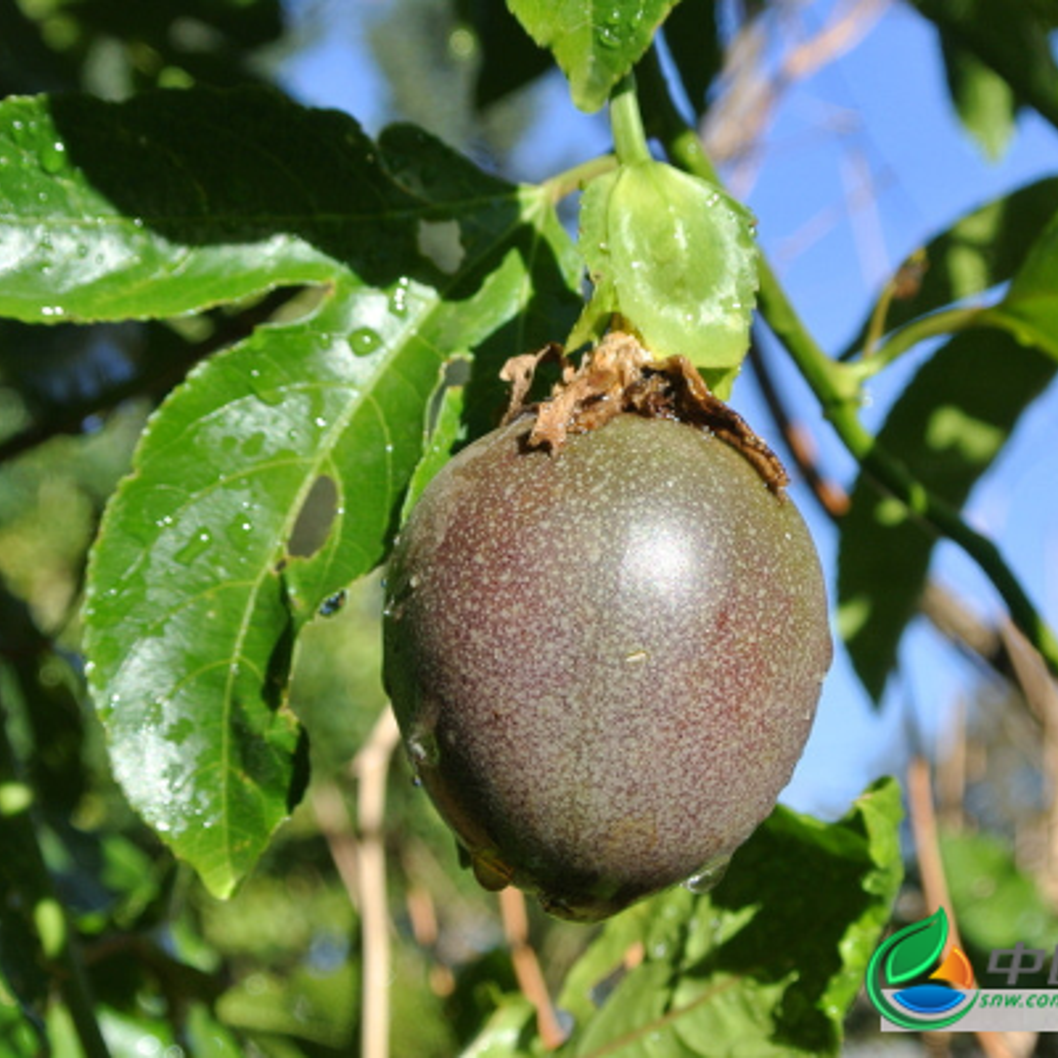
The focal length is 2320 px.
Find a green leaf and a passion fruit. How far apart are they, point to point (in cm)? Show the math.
Green leaf: pixel (255, 509), depth: about 28.5 cm
Passion fruit: pixel (601, 657), depth: about 24.6 cm
Gap across the image: about 4.5 cm
Depth gap = 28.5 - 24.6 = 3.9 cm
Straight-line distance = sqrt(gap across the image^2 + depth gap^2) = sqrt(4.5^2 + 3.9^2) = 6.0 cm
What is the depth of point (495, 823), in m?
0.252
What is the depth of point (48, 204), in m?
0.292
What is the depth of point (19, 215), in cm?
29.1
